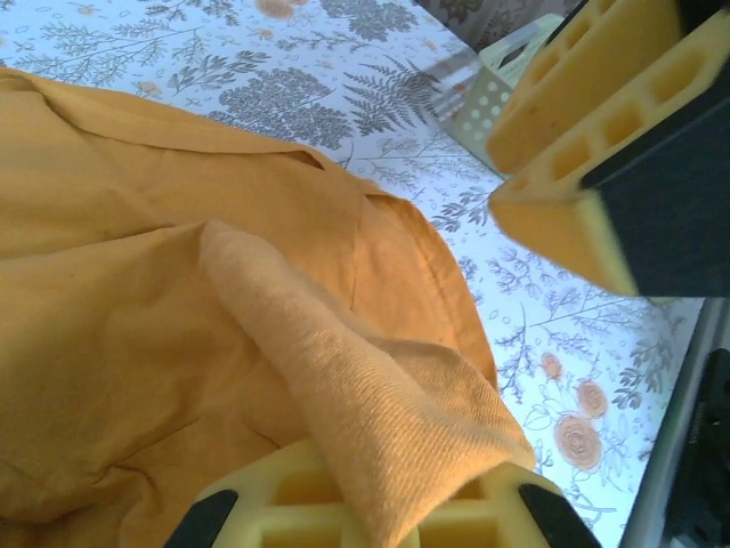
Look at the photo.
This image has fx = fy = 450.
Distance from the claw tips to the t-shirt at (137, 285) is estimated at 181 mm.
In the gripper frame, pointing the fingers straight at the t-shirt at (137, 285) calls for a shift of 120 mm left and 32 mm down.
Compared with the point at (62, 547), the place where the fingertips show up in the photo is higher.
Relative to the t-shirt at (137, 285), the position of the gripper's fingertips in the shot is lower.
